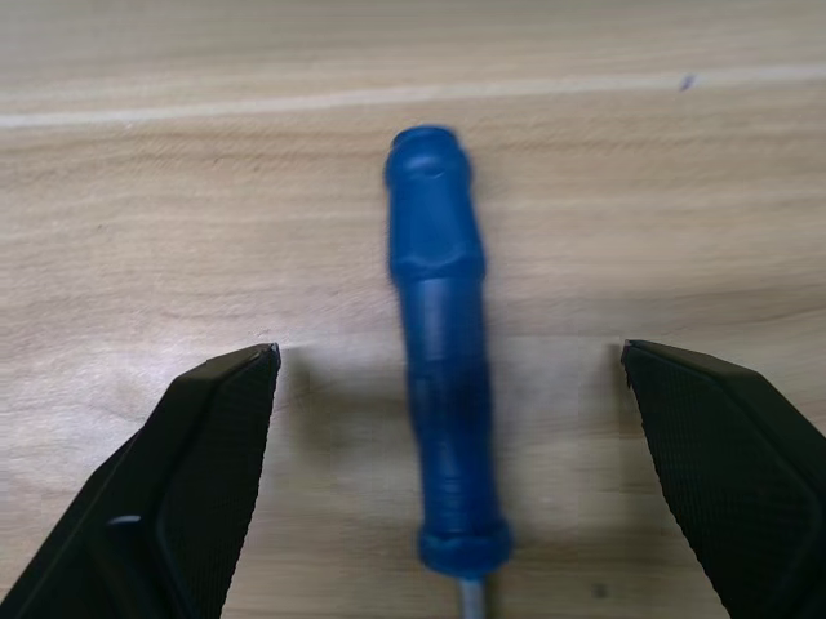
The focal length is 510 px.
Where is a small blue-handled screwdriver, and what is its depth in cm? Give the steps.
Location: (442, 388)
Edges: (406, 377), (488, 368)
Apparent size = √((488 − 406)² + (377 − 368)²) = 82 px
Physical size ≈ 1.7 cm
Depth = focal length × physical size ÷ apparent size = 510 × 1.7 ÷ 82 = 10.6 cm
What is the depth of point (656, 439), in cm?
8.9
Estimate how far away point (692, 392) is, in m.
0.079
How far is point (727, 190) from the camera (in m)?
0.116
